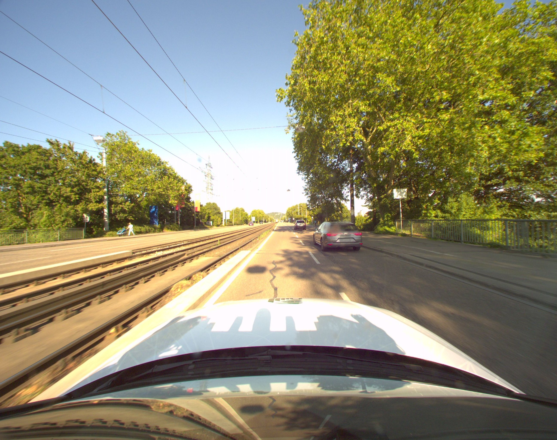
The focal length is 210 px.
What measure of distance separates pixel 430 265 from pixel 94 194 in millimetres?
32844

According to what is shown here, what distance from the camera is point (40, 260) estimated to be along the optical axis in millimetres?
9791

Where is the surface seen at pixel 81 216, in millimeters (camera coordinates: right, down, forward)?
(-22459, -308, 23251)

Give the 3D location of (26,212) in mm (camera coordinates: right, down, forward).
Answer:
(-29336, -722, 23903)

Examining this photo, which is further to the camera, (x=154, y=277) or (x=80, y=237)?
(x=80, y=237)

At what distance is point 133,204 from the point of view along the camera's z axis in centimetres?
3574

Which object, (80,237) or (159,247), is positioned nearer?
(159,247)

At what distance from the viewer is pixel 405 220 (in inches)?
600

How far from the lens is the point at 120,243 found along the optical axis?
1939 centimetres

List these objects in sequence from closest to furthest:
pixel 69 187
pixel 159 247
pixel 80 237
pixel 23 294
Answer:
pixel 23 294
pixel 159 247
pixel 80 237
pixel 69 187

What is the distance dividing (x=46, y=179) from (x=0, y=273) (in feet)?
77.9

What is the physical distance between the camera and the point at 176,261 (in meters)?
9.20

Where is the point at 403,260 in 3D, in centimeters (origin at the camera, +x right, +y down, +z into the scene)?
(450, 151, 772)

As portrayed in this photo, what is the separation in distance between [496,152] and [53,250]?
2704 cm

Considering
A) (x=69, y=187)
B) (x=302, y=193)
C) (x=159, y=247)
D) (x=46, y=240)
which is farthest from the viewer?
(x=302, y=193)

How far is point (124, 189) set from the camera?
93.6 feet

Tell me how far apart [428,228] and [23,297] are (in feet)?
63.0

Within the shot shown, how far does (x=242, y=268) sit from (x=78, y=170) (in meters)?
30.7

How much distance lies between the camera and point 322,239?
33.1 feet

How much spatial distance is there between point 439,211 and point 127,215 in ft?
117

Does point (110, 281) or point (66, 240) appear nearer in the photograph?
point (110, 281)

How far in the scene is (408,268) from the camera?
6.48 m

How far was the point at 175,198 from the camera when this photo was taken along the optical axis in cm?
3573
